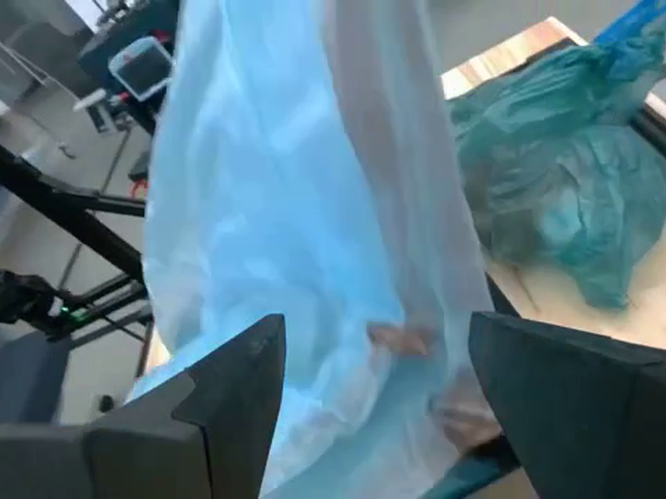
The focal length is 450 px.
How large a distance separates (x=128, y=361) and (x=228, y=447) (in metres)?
2.195

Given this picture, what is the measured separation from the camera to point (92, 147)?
4.073 meters

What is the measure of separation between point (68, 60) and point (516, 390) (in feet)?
10.300

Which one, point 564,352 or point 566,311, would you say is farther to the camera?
point 566,311

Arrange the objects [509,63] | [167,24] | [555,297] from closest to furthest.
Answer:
[555,297]
[509,63]
[167,24]

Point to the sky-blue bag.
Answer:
(304,208)

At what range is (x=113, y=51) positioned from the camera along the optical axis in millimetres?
2242

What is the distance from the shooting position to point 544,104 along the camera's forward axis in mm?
399

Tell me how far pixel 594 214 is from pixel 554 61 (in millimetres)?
149

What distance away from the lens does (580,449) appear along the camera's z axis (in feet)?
0.235

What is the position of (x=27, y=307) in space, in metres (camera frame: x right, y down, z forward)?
(-0.549, 0.103, 0.799)

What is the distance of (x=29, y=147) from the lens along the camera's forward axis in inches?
170.33

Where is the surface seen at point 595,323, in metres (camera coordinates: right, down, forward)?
(0.235, 0.067, 0.398)

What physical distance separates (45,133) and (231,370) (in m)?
5.276

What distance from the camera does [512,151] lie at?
40.0cm

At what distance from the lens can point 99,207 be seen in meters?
0.654

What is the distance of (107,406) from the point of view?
6.107ft

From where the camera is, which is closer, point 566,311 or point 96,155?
point 566,311
